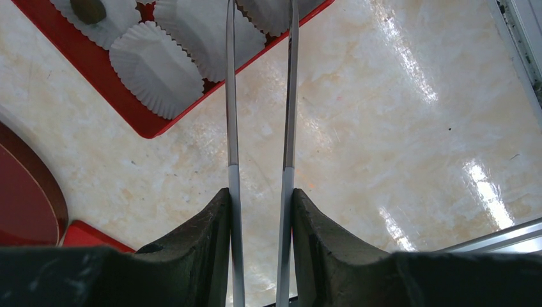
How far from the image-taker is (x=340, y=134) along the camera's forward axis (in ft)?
0.913

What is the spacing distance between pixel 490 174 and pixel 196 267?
313mm

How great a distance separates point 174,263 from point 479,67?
276 mm

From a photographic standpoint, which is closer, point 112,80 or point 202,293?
point 202,293

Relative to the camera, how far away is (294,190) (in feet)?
0.450

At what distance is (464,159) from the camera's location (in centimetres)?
26.9

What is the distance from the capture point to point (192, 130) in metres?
0.305

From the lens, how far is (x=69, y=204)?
0.405 m

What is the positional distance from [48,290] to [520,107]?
0.323 metres

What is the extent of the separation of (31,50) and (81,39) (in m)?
0.104

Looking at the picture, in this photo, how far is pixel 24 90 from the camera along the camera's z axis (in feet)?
1.042

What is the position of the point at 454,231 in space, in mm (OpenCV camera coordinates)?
(209, 88, 313)

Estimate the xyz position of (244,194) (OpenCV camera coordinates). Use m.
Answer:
(-0.033, 0.048, 0.339)

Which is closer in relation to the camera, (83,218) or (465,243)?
(465,243)

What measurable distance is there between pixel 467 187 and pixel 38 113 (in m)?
0.495

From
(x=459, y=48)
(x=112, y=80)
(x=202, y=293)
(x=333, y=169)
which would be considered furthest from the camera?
(x=333, y=169)

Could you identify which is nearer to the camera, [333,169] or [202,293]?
[202,293]

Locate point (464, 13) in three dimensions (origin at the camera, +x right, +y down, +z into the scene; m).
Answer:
(0.150, -0.110, 0.211)

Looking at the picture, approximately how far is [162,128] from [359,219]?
24.1 centimetres

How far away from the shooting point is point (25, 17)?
10.77 inches

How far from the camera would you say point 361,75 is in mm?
247

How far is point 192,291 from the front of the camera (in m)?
0.064

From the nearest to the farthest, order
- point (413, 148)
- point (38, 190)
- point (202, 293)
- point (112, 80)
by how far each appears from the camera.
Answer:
point (202, 293) → point (112, 80) → point (413, 148) → point (38, 190)
